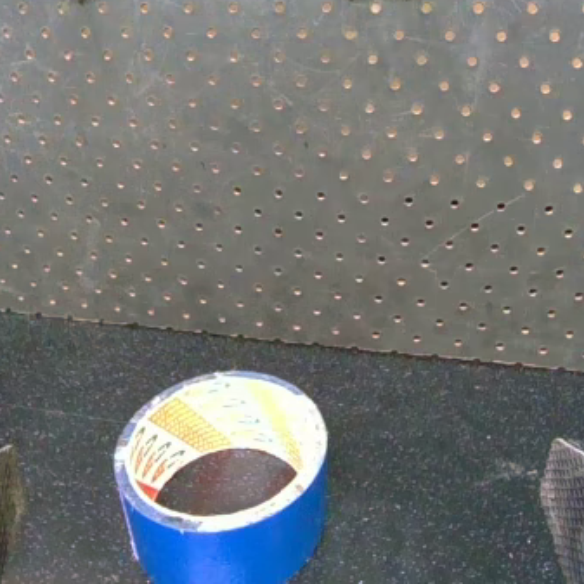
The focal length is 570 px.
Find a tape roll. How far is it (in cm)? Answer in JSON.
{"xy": [222, 446], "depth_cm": 29.4}
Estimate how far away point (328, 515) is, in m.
0.267
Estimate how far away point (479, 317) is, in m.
0.362
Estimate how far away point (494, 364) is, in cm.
36.7
